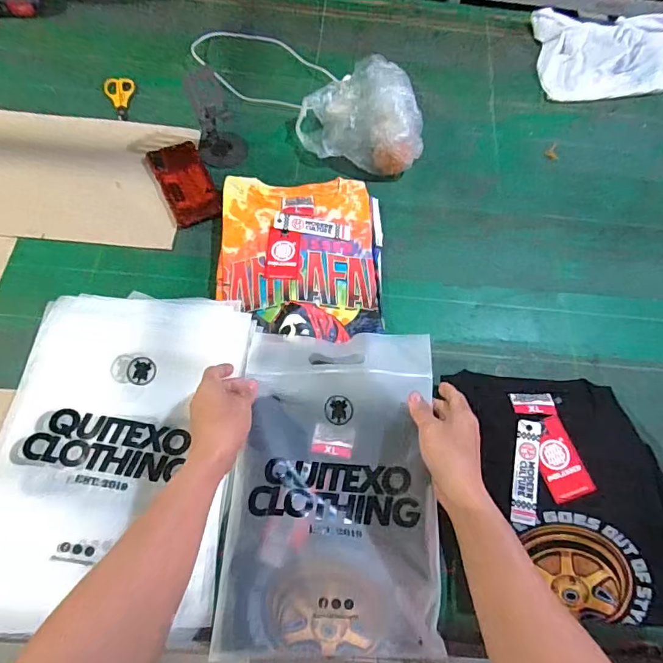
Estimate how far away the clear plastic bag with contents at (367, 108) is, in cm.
80.8
